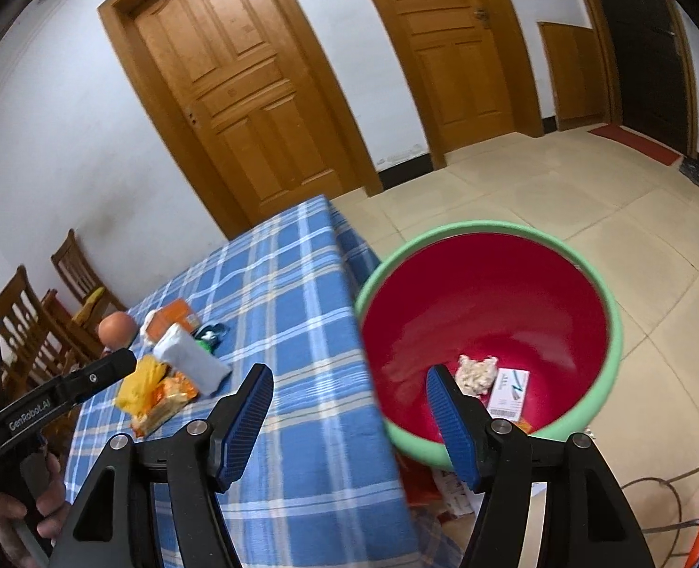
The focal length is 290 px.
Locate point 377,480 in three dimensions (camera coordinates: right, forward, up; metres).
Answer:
(0.016, 0.140, -0.113)

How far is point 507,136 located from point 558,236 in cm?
127.3

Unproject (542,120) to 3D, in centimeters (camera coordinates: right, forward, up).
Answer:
(138.8, 151.0, 120.3)

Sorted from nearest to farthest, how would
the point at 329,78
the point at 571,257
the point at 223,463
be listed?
the point at 223,463 < the point at 571,257 < the point at 329,78

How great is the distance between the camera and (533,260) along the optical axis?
0.262 metres

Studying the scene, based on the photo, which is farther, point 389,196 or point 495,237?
point 389,196

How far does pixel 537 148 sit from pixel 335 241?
1886 mm

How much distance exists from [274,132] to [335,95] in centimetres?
46.0

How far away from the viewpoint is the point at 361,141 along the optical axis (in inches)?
58.41

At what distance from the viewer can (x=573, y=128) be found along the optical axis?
1540 mm

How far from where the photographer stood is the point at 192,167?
1403mm

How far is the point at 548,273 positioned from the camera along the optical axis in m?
0.251

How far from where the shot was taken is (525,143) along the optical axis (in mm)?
1554

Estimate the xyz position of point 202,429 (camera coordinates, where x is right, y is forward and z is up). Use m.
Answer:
(-0.043, 0.069, -0.042)

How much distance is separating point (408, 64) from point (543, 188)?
3.184 feet

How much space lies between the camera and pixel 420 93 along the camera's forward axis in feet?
4.448

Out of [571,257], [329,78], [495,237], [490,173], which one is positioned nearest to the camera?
[571,257]

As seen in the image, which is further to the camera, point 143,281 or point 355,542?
point 143,281

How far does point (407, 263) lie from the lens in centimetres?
30.7

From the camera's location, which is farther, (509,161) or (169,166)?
(509,161)

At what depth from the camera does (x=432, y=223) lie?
1.279 m

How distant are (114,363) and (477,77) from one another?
2238 millimetres

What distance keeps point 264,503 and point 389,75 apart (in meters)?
1.718
